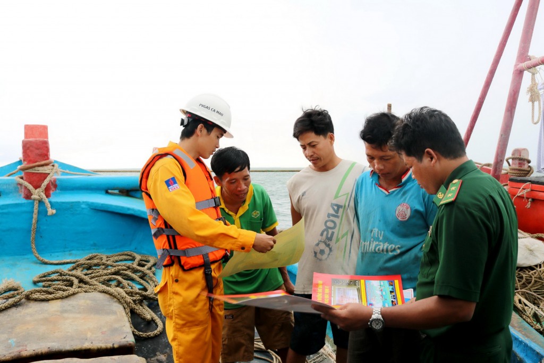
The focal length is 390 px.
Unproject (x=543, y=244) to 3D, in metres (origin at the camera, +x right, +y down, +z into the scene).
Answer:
(2.67, 0.62, 3.85)

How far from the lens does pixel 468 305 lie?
1.11 meters

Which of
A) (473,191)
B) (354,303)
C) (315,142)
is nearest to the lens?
(473,191)

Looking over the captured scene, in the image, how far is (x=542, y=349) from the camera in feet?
7.04

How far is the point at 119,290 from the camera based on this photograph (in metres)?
3.23

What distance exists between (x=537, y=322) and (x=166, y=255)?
2746 mm

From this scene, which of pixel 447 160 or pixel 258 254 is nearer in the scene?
pixel 447 160

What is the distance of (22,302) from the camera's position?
2947mm

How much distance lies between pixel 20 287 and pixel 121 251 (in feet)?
4.65

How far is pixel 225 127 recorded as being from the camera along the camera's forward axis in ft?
7.04

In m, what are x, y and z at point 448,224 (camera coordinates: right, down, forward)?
(0.50, 0.12, 1.10)

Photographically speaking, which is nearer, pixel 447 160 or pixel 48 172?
pixel 447 160

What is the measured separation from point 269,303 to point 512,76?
5788 mm

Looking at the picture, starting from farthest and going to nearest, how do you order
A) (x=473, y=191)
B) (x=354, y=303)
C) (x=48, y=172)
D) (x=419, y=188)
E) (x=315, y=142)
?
(x=48, y=172) > (x=315, y=142) > (x=419, y=188) > (x=354, y=303) > (x=473, y=191)

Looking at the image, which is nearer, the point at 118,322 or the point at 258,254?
the point at 258,254

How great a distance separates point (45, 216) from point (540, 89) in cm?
674

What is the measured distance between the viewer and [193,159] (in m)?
2.10

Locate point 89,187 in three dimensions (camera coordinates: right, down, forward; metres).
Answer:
(-2.32, 0.07, 4.98)

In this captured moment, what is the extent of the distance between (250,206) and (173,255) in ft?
2.20

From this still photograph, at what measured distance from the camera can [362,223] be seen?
81.2 inches

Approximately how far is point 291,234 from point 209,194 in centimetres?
51

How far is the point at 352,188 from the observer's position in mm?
2270

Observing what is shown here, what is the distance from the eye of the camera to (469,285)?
1.09 meters
